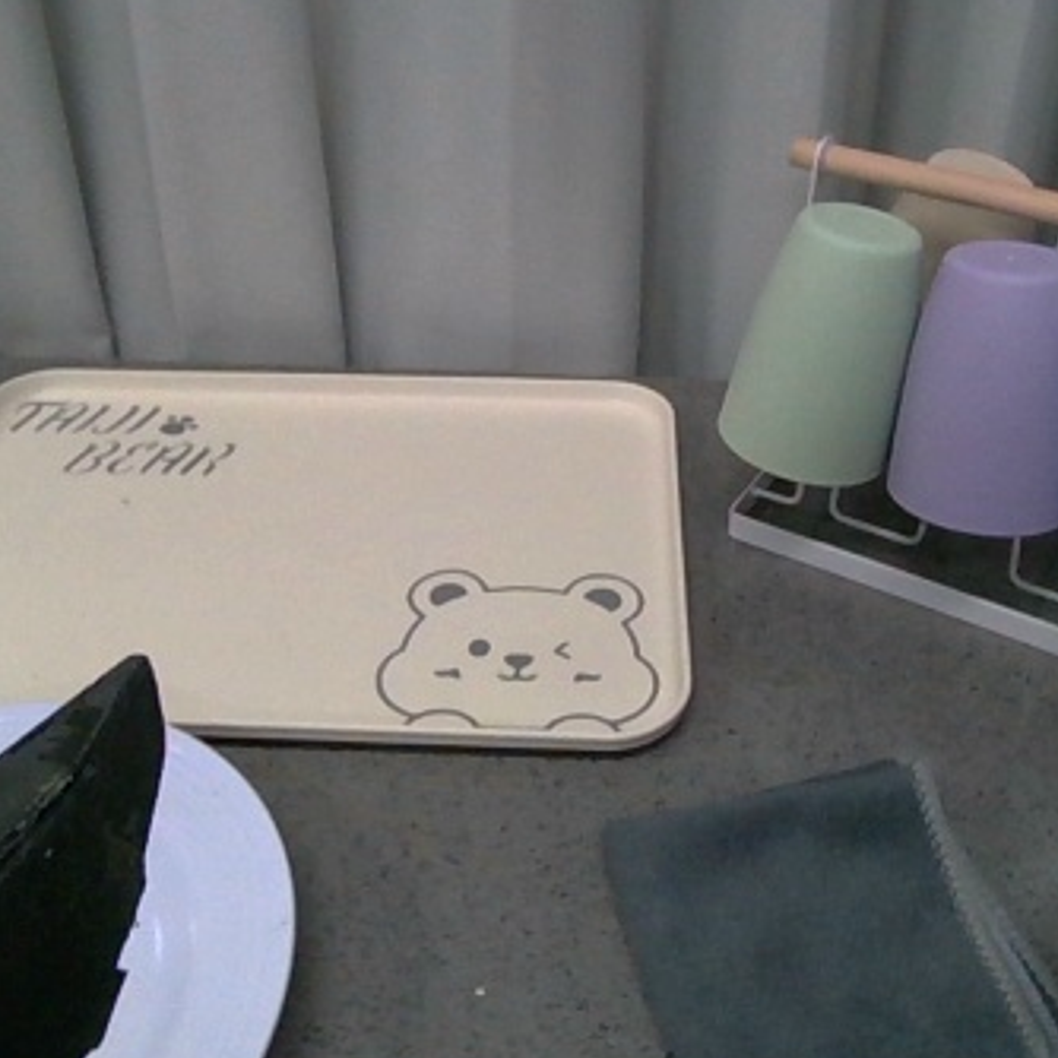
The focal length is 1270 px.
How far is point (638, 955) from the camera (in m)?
0.401
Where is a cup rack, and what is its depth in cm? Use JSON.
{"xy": [980, 603], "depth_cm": 54.6}
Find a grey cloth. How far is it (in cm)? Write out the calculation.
Pixel: (825, 948)
Edge pixels: (650, 1012), (1015, 928)
Span in the image = √((1015 - 650)² + (1012 - 928)²) = 375 px
Physical span ≈ 11.6 cm
Distance from the camera = focal length × physical span / span in the image = 1270 × 11.6 / 375 = 39.3 cm
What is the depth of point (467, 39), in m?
0.641
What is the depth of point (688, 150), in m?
0.694
